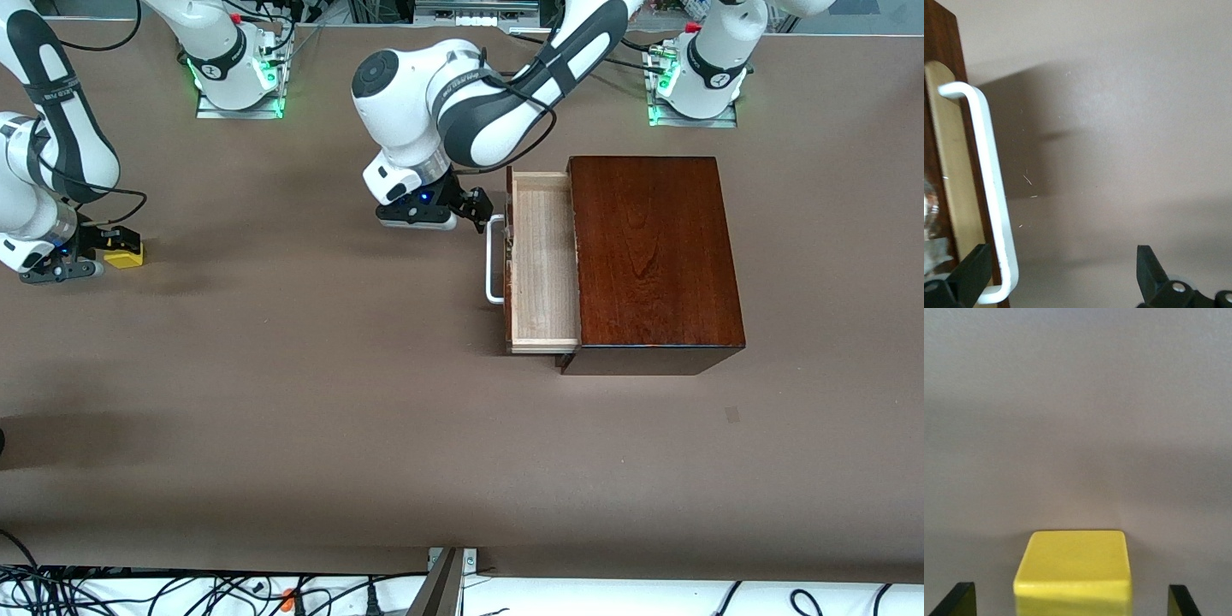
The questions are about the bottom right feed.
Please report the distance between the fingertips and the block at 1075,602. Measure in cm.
1.1 centimetres
